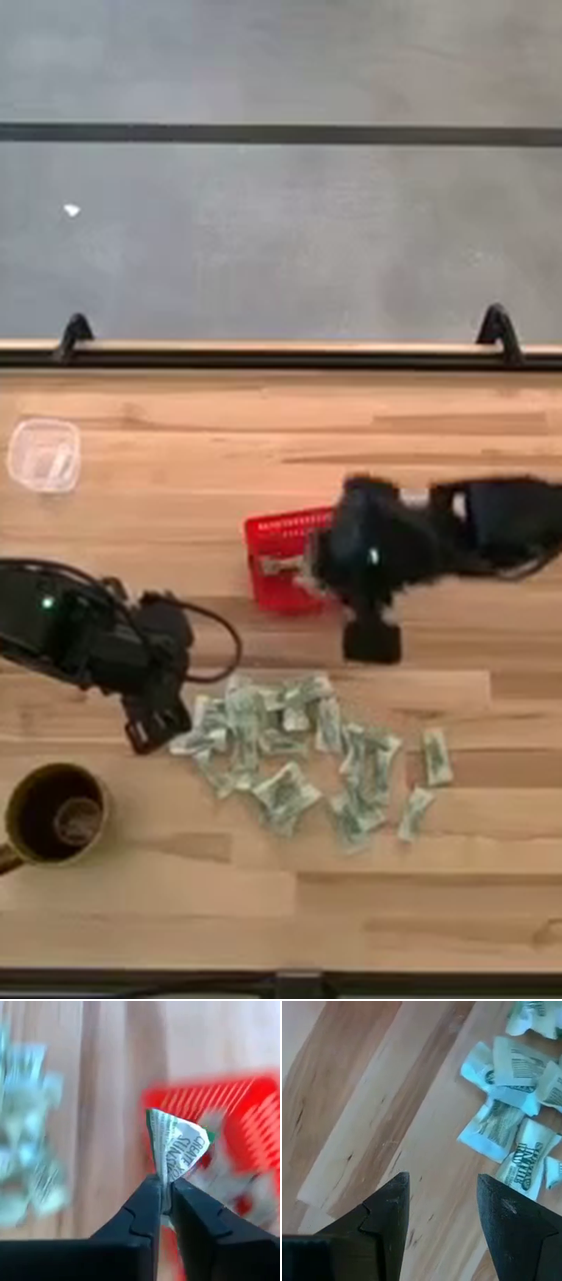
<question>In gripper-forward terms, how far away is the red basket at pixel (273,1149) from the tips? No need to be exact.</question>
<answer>Approx. 93 mm.</answer>
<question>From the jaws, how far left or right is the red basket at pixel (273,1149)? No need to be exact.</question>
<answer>Right 94 mm.</answer>
